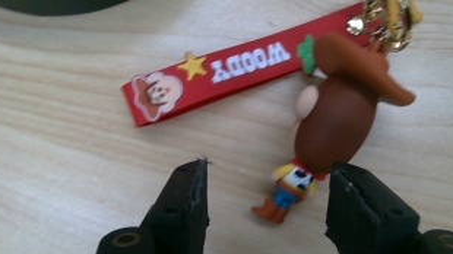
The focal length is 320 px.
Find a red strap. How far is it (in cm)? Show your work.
Location: (165, 92)
Edge pixels: (128, 104), (346, 23)
Span in the image = √((346 − 128)² + (104 − 23)²) = 233 px
True span ≈ 9.2 cm
Distance from the camera = focal length × true span ÷ span in the image = 320 × 9.2 ÷ 233 = 12.6 cm
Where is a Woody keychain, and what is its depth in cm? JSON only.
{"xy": [336, 47], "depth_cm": 10.1}
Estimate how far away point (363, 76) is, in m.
0.102
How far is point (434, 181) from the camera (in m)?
0.135
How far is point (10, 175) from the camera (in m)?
0.134
